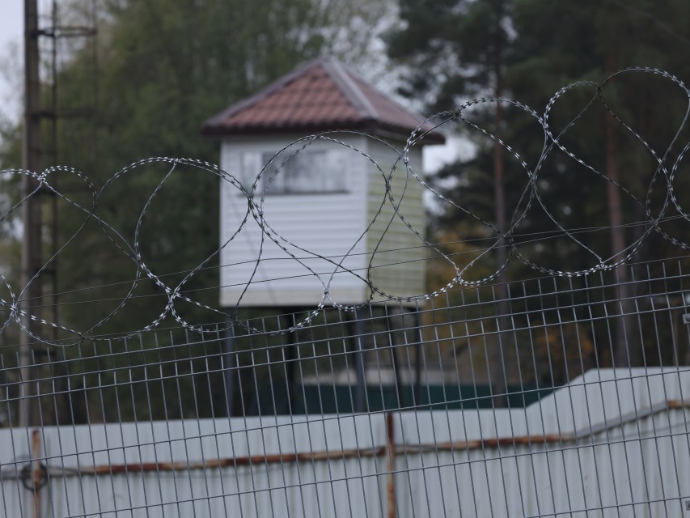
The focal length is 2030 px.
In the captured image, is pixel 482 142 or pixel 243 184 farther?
pixel 482 142

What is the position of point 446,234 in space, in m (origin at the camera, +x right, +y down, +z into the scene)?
(2.82, -0.69, 56.64)

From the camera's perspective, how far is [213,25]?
49.6 meters

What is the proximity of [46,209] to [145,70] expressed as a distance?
4649 millimetres

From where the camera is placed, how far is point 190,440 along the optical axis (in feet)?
45.9

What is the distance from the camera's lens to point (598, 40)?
4250 cm

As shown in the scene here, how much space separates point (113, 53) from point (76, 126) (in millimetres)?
6407

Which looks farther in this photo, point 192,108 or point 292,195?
point 192,108

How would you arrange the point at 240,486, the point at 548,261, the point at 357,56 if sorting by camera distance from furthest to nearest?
the point at 357,56 > the point at 548,261 > the point at 240,486

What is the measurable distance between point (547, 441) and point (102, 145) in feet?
117

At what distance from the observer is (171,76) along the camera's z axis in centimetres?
4998

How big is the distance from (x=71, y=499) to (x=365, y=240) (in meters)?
15.1

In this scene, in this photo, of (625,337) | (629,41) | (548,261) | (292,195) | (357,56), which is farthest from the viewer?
(357,56)

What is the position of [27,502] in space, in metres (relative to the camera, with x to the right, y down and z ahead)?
(-2.17, 1.66, 13.87)

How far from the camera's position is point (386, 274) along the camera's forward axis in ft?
97.7

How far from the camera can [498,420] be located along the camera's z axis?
13467 millimetres

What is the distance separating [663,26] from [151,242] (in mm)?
14051

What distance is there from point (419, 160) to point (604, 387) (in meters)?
19.9

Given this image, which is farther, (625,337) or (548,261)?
(548,261)

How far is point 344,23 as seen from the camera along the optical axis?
60.6 m

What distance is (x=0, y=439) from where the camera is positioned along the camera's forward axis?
552 inches

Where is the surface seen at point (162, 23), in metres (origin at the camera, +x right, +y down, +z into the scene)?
(-4.47, -5.78, 49.95)

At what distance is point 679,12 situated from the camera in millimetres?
41537
